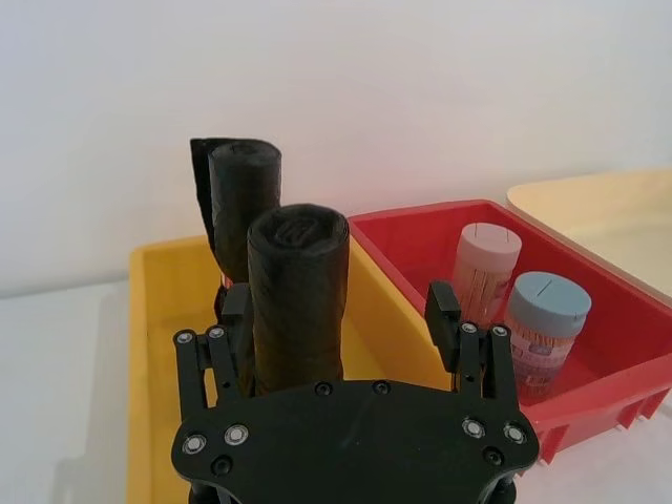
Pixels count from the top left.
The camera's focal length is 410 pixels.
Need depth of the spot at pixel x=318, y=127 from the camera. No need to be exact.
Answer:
Approximately 43 cm.
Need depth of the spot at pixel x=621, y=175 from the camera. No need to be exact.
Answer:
Approximately 60 cm.
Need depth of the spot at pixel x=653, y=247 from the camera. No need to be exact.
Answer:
Approximately 60 cm.
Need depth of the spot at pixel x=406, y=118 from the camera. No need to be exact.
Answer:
Approximately 45 cm.
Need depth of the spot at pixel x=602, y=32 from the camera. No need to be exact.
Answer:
Approximately 49 cm.
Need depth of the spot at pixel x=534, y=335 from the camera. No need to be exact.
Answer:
Approximately 30 cm.
